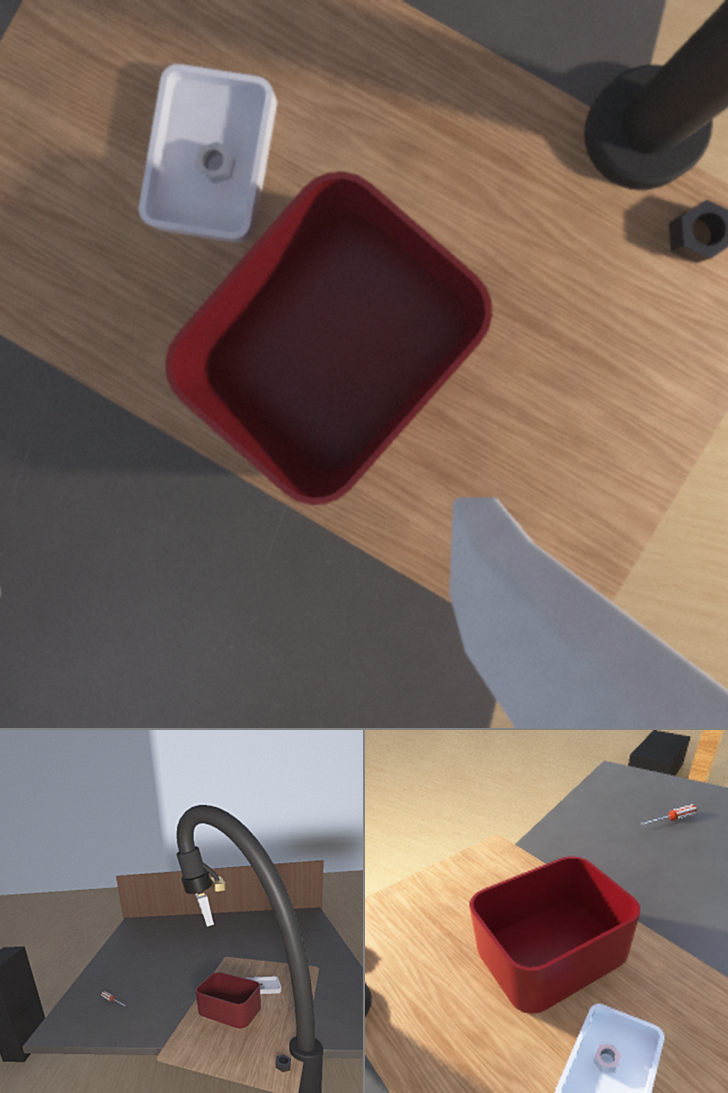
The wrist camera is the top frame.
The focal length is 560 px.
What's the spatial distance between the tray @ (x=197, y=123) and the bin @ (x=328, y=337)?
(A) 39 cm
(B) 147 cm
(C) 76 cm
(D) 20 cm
D

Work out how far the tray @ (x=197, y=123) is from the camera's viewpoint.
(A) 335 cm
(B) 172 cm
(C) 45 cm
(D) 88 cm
C

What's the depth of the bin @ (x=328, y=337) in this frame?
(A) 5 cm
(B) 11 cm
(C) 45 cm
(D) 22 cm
C

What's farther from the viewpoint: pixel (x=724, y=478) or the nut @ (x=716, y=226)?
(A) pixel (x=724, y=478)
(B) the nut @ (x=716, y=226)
A

